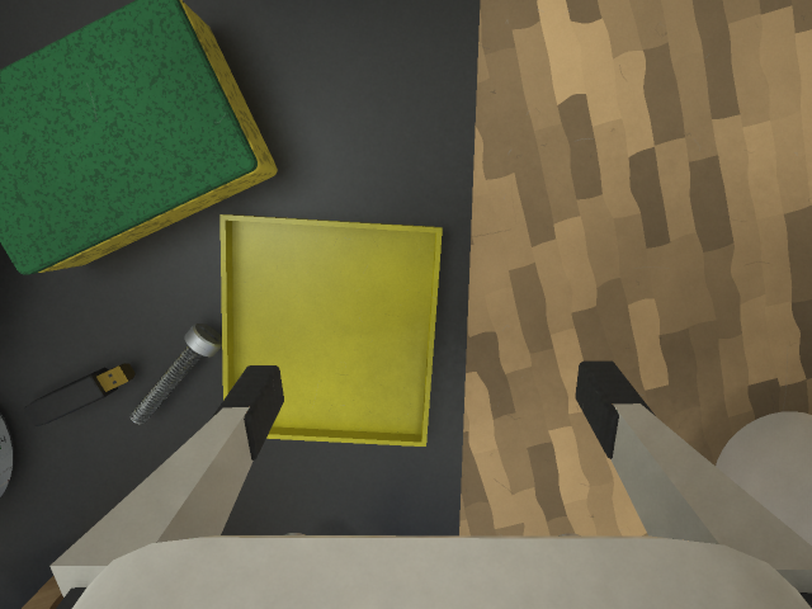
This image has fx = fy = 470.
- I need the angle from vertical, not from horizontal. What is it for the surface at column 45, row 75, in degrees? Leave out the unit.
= 90
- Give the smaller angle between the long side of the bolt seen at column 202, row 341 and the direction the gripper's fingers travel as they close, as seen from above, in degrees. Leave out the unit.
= 46
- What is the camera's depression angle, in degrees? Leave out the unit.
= 79
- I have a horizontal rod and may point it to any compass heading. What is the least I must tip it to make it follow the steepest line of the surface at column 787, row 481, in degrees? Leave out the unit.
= 90
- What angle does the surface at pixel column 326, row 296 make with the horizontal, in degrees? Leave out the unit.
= 0
